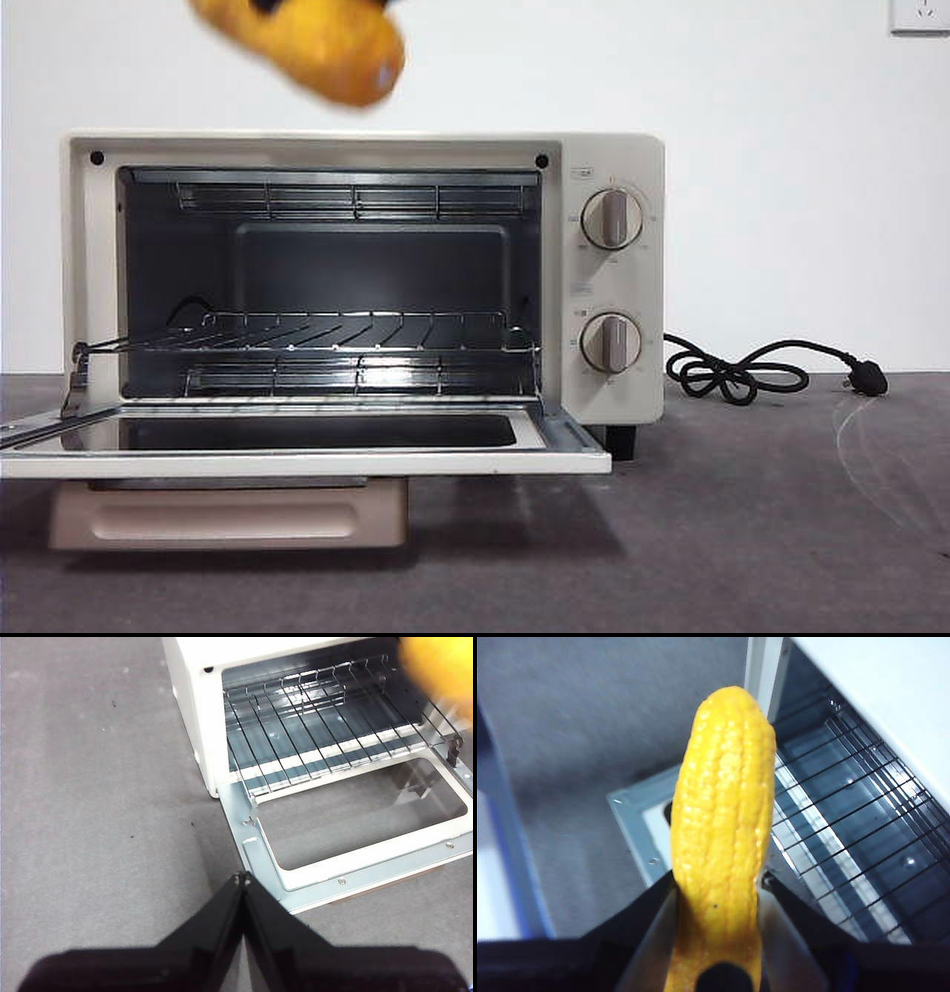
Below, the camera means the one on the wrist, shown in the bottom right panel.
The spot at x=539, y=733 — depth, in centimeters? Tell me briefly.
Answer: Looks like 41.1 cm.
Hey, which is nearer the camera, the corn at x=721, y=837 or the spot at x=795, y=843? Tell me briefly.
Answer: The corn at x=721, y=837.
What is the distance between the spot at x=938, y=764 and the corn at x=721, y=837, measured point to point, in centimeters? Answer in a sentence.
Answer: They're about 12.4 cm apart.
